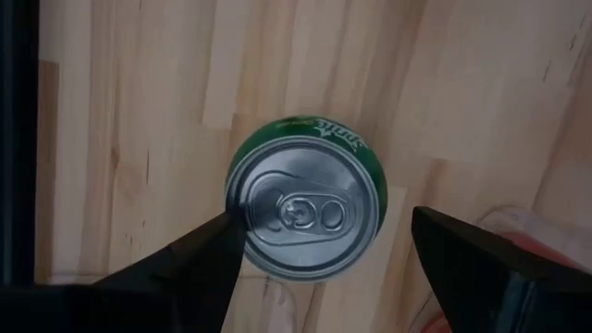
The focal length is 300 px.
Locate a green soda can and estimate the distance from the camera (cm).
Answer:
(305, 205), 10.2 cm

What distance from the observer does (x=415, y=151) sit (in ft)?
0.72

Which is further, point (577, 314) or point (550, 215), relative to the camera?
point (550, 215)

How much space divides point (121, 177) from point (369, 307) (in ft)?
0.75

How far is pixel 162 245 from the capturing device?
0.25 metres

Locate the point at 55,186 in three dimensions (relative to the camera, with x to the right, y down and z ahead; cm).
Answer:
(-20.0, 1.4, 24.5)

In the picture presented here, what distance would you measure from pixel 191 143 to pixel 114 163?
0.221 ft

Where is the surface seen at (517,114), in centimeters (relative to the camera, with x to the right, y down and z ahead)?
(15.5, -3.9, 21.0)

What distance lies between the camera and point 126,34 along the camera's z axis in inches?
8.62

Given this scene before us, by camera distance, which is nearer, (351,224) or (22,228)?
(351,224)

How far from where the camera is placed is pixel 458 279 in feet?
0.26

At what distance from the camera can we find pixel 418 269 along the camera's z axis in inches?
9.31

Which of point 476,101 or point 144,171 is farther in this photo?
point 144,171

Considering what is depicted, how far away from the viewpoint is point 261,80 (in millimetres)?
218

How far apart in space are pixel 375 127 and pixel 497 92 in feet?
0.29

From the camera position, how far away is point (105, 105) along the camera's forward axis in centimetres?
23.0

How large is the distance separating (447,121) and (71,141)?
0.949 ft

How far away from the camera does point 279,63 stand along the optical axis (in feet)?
0.71
